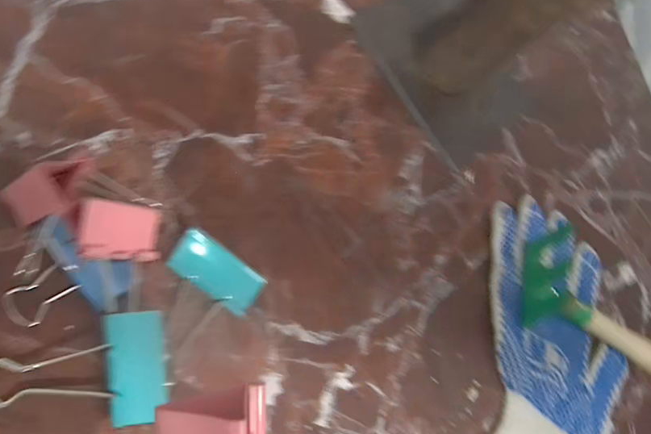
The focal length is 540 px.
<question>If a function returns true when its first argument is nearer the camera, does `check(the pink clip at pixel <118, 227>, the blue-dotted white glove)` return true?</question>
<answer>Yes.</answer>
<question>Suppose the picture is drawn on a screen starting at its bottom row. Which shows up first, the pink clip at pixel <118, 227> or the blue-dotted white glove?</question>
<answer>The blue-dotted white glove.</answer>
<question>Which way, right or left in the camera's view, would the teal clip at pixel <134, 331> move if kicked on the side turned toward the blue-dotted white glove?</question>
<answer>Left.</answer>
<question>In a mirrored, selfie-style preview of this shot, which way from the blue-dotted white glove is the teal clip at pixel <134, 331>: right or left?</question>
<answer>Right.</answer>
